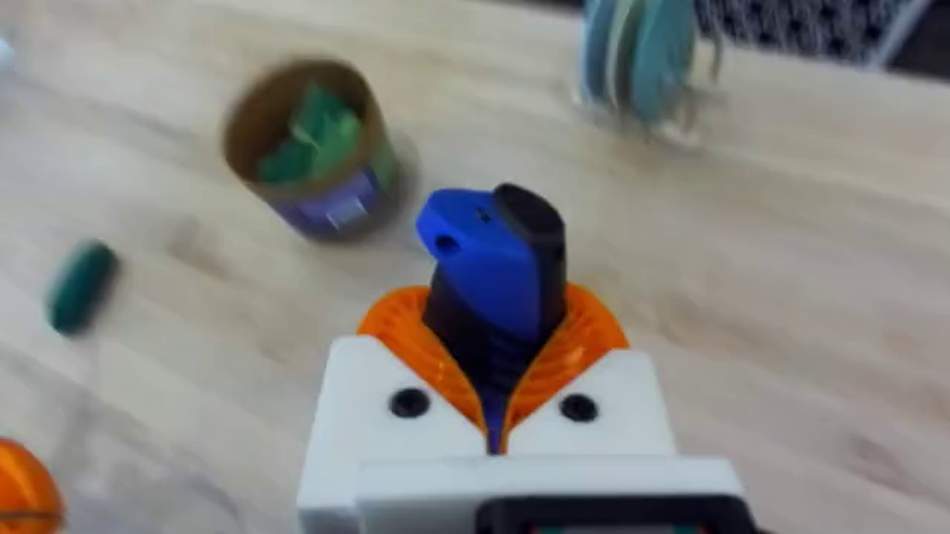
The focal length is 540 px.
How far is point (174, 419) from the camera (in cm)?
46.3
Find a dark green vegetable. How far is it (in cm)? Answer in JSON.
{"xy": [79, 285], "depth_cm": 51.3}
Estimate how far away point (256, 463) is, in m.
0.436
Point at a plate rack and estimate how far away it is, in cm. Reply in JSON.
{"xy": [682, 134], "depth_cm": 50.3}
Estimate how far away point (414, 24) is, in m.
0.630
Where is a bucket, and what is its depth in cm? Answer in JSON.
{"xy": [319, 149], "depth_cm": 45.2}
